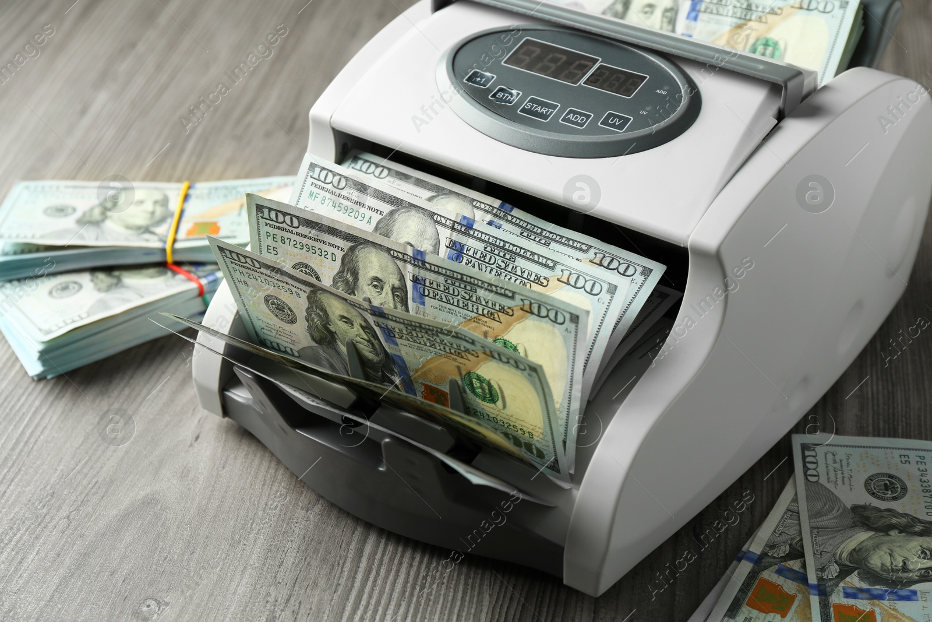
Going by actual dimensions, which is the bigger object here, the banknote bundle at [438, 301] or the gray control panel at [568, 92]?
the banknote bundle
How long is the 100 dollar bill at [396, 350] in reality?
14.7 cm
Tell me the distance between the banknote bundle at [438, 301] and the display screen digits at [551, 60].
12.3 cm
